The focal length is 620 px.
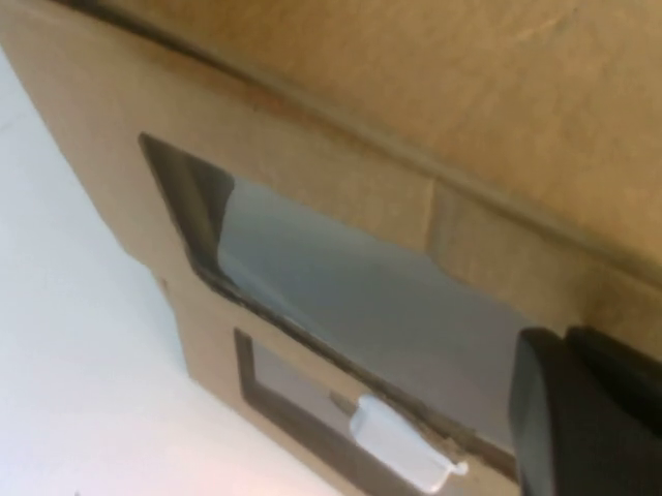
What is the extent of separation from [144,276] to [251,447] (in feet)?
0.524

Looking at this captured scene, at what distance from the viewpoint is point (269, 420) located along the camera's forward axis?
37.0cm

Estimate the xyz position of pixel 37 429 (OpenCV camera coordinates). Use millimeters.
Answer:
(-184, 113, 408)

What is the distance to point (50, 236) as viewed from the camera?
1.639 ft

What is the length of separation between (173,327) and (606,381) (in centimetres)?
39.4

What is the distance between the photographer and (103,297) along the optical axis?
0.464 metres

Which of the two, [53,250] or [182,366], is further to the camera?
[53,250]

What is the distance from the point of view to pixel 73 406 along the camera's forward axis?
0.416 metres

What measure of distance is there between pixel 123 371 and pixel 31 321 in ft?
0.278

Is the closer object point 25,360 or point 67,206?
point 25,360

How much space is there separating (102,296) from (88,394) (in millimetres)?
77

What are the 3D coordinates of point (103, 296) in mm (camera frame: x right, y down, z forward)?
(-161, 30, 464)

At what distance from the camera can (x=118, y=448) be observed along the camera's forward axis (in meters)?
0.397

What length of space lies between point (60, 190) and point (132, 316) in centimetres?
14.9

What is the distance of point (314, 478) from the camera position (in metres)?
0.380

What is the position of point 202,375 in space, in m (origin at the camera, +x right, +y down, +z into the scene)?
(-0.075, 0.075, 0.389)

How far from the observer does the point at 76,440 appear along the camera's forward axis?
0.402m

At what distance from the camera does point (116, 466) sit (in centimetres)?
39.1

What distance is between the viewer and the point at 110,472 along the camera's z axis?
0.389 metres

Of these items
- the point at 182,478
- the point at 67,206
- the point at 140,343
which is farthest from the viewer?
the point at 67,206

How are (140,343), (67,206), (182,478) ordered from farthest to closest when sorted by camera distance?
(67,206) → (140,343) → (182,478)

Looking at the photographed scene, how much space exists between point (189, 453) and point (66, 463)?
0.252 feet

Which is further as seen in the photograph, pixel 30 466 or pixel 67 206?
pixel 67 206
